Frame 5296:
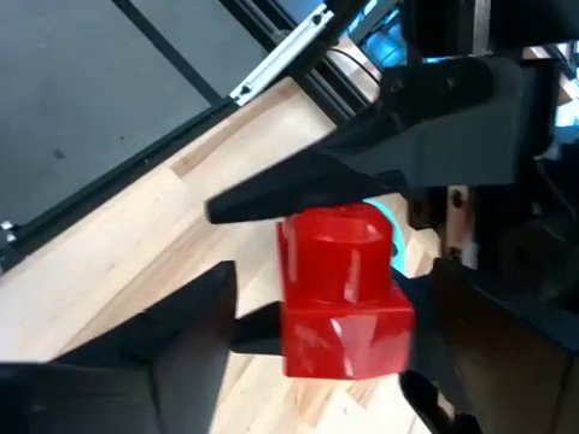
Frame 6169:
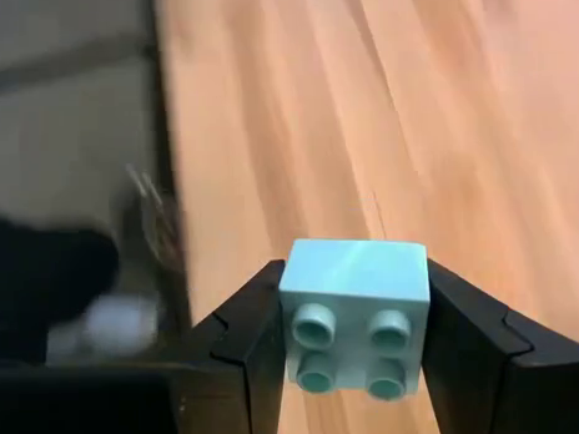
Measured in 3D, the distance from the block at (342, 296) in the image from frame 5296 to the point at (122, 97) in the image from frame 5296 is one hundred forty-one centimetres.
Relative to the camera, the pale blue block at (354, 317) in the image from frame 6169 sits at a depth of eight centimetres.
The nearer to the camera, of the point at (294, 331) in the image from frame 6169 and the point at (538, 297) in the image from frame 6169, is the point at (294, 331) in the image from frame 6169.
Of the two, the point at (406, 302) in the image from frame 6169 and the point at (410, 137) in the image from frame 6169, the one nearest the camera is the point at (406, 302) in the image from frame 6169.
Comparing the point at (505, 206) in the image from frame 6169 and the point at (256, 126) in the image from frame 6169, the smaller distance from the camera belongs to the point at (505, 206) in the image from frame 6169.
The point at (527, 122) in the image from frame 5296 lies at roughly ten centimetres from the camera.
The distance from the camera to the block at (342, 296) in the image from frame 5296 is ten centimetres.
